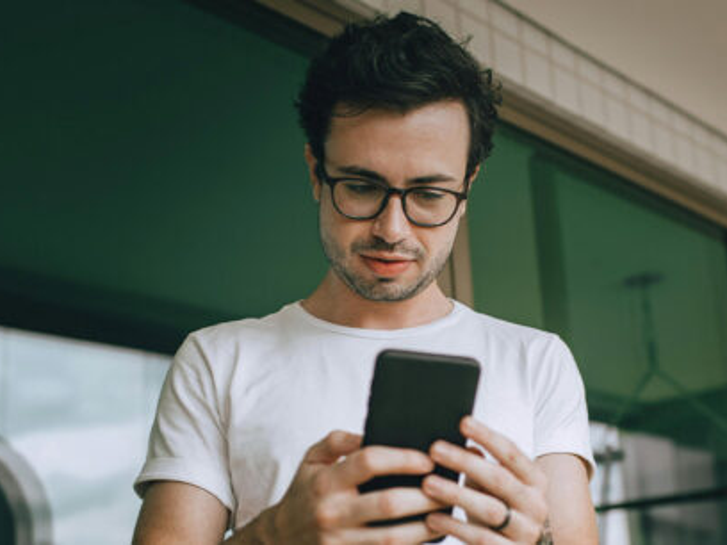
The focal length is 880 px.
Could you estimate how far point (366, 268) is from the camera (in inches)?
34.6

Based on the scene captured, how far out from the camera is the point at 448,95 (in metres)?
0.91

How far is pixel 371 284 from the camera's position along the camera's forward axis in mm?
878

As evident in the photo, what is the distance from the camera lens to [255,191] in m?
1.45

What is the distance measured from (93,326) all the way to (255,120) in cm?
46

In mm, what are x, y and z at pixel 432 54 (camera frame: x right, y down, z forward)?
(72, -229, 919)

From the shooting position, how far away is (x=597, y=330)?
2020 millimetres

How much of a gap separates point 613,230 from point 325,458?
5.49 feet

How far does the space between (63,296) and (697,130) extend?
1.89m

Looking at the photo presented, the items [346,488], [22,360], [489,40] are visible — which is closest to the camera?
[346,488]

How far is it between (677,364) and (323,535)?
6.00ft

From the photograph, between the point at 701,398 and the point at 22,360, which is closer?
the point at 22,360

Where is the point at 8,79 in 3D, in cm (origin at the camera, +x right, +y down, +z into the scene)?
(-47, -26, 118)

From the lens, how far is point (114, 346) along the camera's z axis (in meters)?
1.26

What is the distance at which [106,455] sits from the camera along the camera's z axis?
1.24 meters

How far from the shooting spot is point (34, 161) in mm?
1187

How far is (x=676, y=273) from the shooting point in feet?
7.71

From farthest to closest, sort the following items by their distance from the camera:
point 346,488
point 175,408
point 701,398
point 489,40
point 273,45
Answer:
1. point 701,398
2. point 489,40
3. point 273,45
4. point 175,408
5. point 346,488

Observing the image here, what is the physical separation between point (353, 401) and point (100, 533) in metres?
0.52

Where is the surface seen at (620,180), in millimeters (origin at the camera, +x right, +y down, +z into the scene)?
(660, -235, 2232)

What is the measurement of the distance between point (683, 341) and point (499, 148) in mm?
837

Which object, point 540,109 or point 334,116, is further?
point 540,109

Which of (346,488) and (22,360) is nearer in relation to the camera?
(346,488)
